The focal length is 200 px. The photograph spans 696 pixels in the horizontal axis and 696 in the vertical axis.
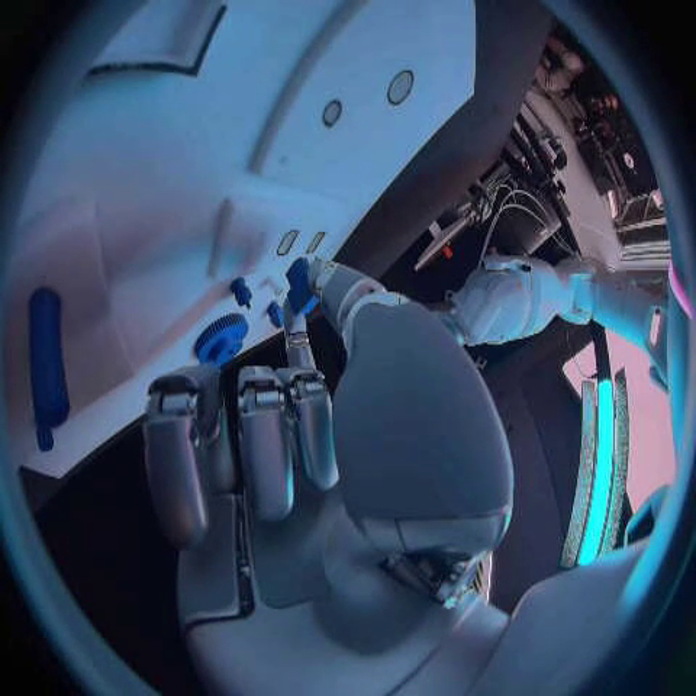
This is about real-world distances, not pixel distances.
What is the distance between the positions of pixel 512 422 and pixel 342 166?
7.025 ft

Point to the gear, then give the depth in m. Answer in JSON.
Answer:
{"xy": [221, 338], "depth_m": 0.168}

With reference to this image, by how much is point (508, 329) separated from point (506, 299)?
1.42 inches

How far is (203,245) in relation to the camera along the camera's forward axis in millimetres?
92

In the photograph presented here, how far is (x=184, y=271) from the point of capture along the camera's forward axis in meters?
0.09

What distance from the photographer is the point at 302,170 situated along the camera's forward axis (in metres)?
0.10

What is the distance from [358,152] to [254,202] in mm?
77

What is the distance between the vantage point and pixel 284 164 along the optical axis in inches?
3.33

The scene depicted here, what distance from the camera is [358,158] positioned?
116 mm

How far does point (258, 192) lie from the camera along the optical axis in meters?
0.09

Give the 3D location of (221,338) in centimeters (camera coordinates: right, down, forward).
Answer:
(-11.8, -0.7, 16.8)

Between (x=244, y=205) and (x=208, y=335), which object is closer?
(x=244, y=205)

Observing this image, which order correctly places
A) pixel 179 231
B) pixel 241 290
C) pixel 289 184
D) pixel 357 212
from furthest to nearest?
pixel 357 212 → pixel 241 290 → pixel 289 184 → pixel 179 231

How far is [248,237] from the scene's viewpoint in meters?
0.11

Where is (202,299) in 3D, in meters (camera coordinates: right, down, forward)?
(-0.107, -0.029, 0.124)

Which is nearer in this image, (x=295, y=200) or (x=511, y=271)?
(x=295, y=200)

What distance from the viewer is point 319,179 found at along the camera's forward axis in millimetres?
112

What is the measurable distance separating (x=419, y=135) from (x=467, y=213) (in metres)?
1.32

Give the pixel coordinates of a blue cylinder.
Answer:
(47, 364)
